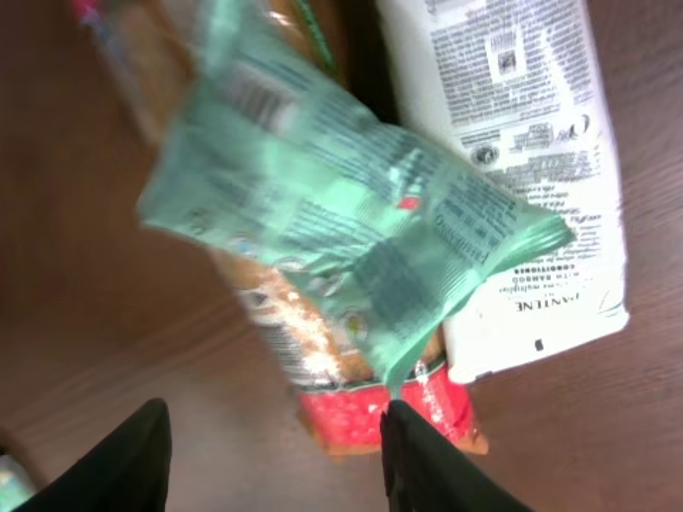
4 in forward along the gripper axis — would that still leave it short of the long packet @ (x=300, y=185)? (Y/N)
N
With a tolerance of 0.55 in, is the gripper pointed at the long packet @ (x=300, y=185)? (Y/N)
N
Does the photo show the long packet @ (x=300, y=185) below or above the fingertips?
above
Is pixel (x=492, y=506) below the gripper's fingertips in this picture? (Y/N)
Y
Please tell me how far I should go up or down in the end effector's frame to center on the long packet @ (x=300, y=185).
up 1.2 in
